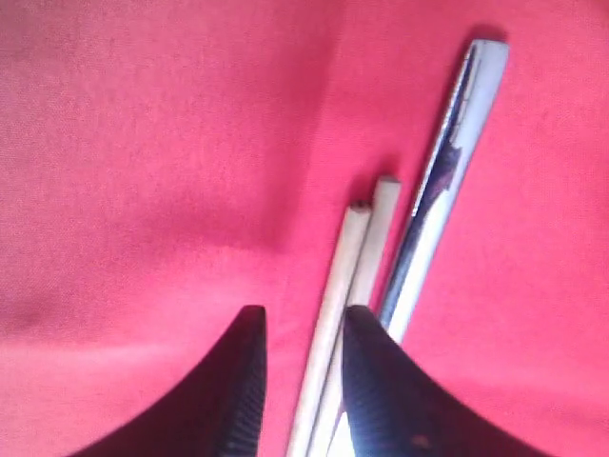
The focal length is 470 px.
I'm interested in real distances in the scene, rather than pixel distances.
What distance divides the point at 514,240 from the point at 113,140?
0.365 ft

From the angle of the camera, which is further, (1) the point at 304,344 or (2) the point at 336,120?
(1) the point at 304,344

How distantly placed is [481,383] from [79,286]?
0.13 metres

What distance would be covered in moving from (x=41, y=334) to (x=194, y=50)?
10.0cm

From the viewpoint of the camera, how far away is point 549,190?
0.413 ft

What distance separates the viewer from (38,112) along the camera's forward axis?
0.386 feet

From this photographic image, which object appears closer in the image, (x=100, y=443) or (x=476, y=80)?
(x=100, y=443)

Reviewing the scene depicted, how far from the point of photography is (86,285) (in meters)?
0.14

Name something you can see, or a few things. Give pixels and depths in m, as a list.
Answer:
- knife (448, 162): 0.119 m

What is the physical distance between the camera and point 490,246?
0.13 metres

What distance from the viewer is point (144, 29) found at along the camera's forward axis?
10.9 centimetres

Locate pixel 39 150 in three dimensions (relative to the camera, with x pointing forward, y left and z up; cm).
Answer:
(12.2, 6.8, 1.5)

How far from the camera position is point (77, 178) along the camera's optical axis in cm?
12.5

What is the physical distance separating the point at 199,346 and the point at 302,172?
66 millimetres

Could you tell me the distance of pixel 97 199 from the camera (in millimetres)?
127

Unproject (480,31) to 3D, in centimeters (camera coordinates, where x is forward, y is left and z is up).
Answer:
(10.9, -4.1, 4.1)

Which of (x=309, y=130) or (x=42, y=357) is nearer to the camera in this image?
(x=309, y=130)

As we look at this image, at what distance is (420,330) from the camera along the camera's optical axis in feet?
0.48
